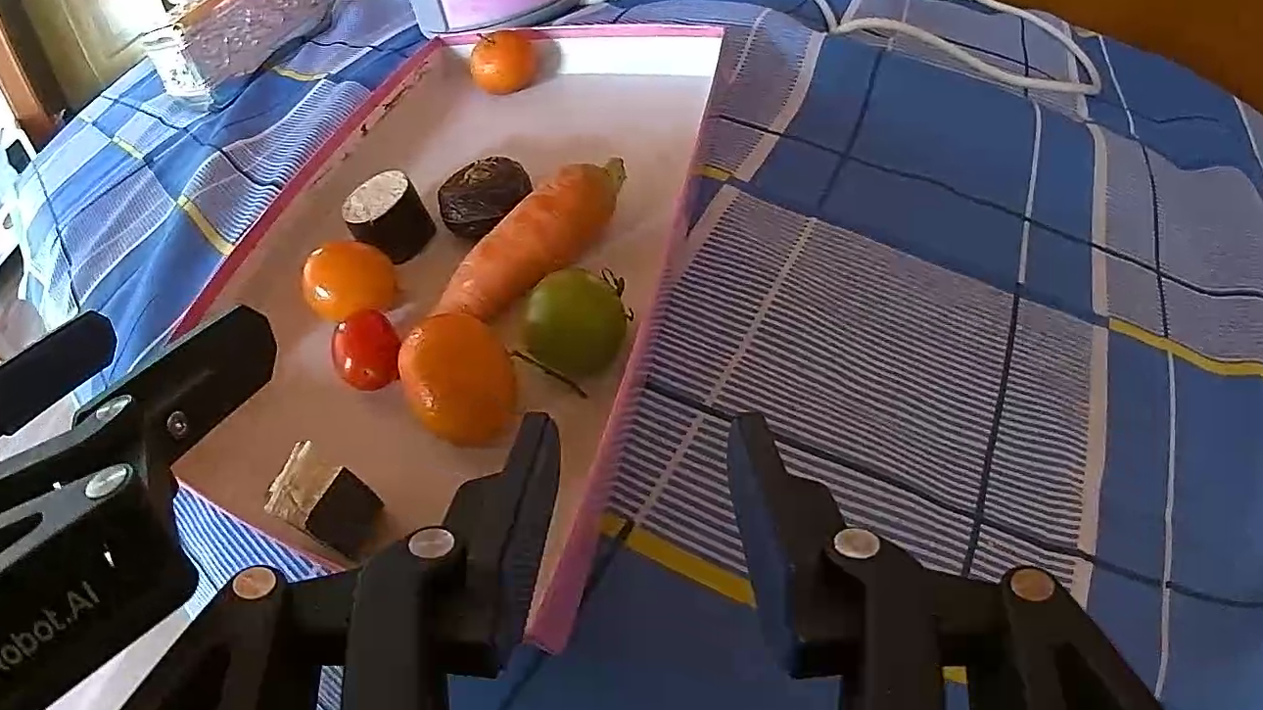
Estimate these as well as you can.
> Any idea how wide the small mandarin is?
3.9cm.
> Depth to the pink-rimmed tray, please.
18.1cm.
> nearer the camera? the red tomato at pixel column 367, row 349 or the silver tissue box
The red tomato.
> Give the depth of the green tomato at pixel column 575, row 319 relative to the camera.
18.2cm.
> What is the true 3D distance from the green tomato at pixel column 575, row 319 to the dark block at pixel column 333, row 498?
9.0cm.
